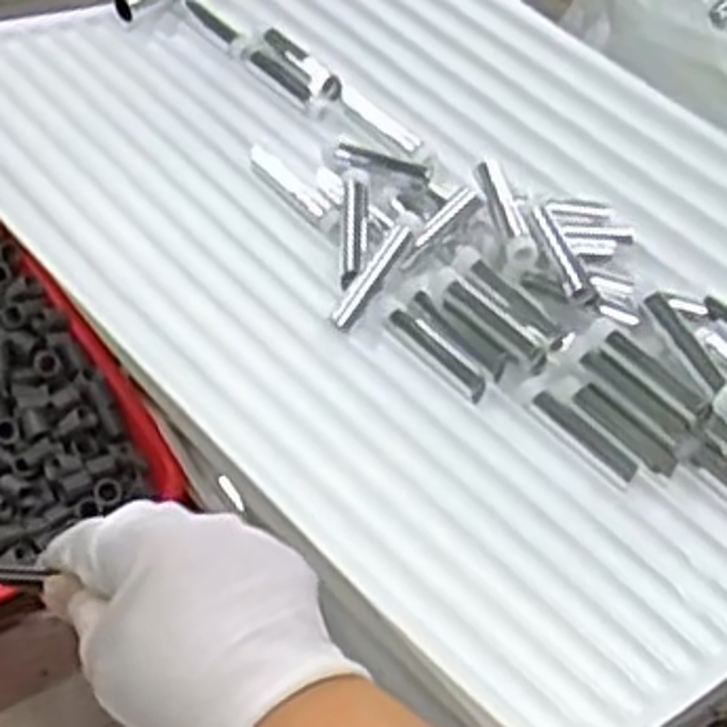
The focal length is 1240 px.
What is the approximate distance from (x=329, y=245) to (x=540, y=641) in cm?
23.3

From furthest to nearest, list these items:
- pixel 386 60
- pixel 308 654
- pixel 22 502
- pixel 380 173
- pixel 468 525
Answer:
pixel 386 60 > pixel 380 173 > pixel 22 502 > pixel 468 525 > pixel 308 654

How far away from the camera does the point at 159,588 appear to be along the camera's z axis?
38.7 centimetres

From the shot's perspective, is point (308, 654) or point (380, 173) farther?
point (380, 173)

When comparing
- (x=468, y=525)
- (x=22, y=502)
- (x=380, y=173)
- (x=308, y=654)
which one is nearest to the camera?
(x=308, y=654)

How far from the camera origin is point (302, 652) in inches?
15.54

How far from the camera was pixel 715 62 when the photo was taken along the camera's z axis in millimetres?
706

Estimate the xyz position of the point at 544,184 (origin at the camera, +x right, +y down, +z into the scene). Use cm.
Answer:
(9.1, -8.9, 63.7)

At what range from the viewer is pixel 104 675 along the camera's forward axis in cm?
40.0

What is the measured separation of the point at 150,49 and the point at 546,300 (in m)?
0.273

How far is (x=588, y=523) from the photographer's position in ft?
1.600

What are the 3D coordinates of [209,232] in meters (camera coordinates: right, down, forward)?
(-0.072, -0.060, 0.587)

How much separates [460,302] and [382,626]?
0.187 meters

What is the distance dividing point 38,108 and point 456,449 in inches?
11.32

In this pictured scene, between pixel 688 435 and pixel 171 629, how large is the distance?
24.1 centimetres

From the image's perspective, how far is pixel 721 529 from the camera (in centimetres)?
49.7

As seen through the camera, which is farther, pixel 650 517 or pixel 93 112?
pixel 93 112

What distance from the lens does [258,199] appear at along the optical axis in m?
0.610

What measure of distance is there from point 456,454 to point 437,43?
0.956 ft

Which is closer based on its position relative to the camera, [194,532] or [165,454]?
[194,532]

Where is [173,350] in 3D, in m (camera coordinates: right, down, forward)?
(-0.078, -0.005, 0.516)

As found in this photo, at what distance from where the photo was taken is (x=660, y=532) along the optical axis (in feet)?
1.614

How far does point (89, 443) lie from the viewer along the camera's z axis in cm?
56.7
